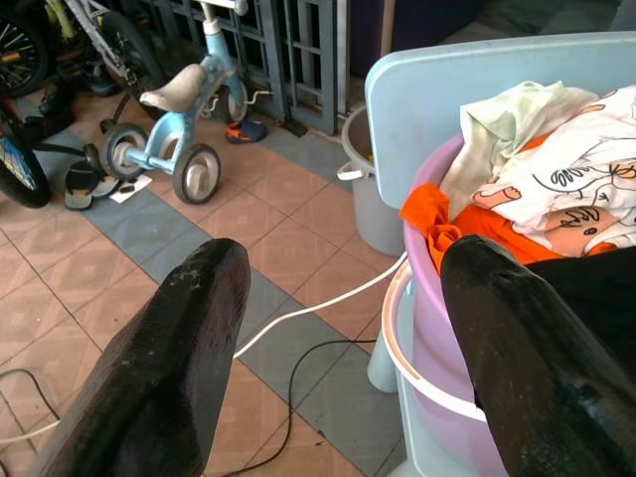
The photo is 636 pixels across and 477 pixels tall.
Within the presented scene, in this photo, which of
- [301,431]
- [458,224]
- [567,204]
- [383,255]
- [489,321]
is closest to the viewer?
[489,321]

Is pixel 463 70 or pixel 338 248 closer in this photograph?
pixel 463 70

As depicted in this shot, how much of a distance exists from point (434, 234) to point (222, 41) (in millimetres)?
1253

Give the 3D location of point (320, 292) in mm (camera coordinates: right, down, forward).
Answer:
(-5, 147, 1052)

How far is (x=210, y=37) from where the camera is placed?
1.294 meters

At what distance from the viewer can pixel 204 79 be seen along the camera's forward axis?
129.5 centimetres

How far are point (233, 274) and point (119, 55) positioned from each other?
5.362 ft

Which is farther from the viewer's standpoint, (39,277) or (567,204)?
(39,277)

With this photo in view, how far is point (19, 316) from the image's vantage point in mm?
1051

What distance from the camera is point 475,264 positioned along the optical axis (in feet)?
0.290

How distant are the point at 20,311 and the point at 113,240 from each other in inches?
11.47

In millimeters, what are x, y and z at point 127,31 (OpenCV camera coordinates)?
(-635, -668, 1305)

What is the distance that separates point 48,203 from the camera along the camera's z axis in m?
1.310

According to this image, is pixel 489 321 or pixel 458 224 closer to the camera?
pixel 489 321

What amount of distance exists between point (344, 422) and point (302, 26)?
1.144 metres

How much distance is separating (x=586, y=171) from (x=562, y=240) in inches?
2.15

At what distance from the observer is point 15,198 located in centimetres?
116.9

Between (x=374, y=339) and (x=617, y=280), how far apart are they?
0.738m

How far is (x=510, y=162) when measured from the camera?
0.386m

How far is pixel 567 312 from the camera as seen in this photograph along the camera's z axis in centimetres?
6.7

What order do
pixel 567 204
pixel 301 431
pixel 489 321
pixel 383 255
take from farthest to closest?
1. pixel 383 255
2. pixel 301 431
3. pixel 567 204
4. pixel 489 321

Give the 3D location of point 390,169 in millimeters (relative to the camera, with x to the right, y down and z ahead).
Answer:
(83, -83, 497)

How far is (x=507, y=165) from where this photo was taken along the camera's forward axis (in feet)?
1.264
